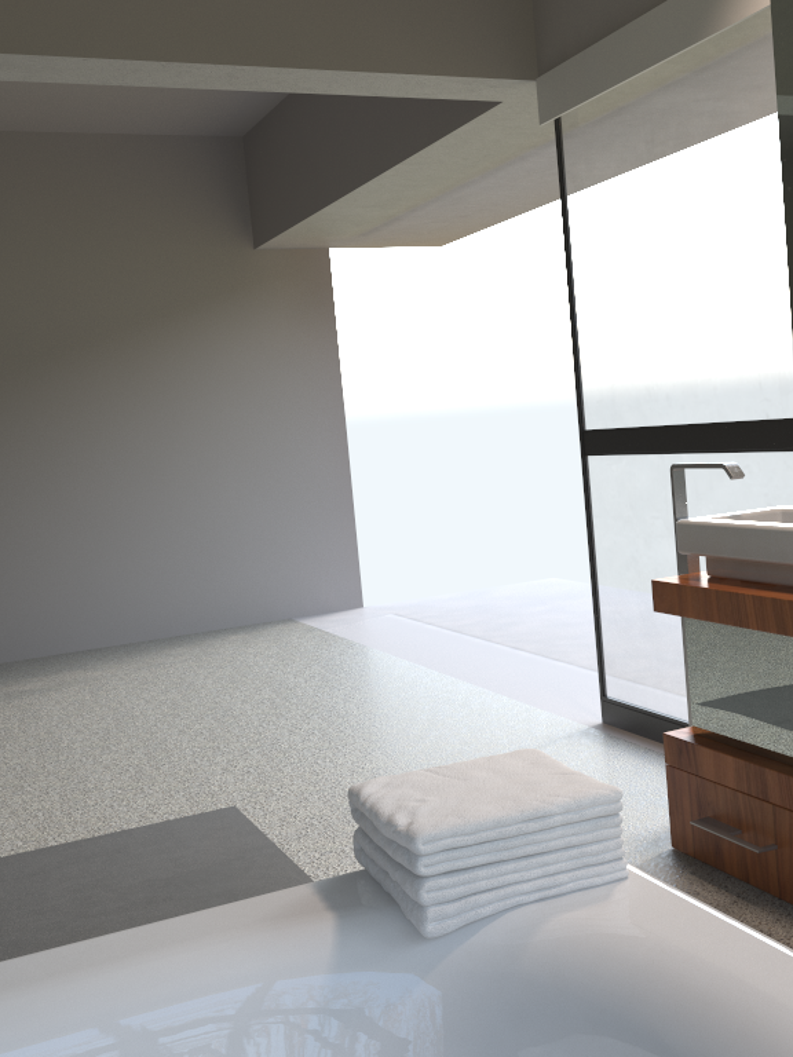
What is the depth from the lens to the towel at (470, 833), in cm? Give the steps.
Opposite edges: (353, 853), (621, 800)
True size across the line of sight ≈ 39.5 cm
Size in pixels = √((621 − 353)² + (853 − 800)²) = 273 px
Focal length ≈ 1220 px
Depth = focal length × true size / size in pixels = 1220 × 39.5 / 273 = 176.5 cm
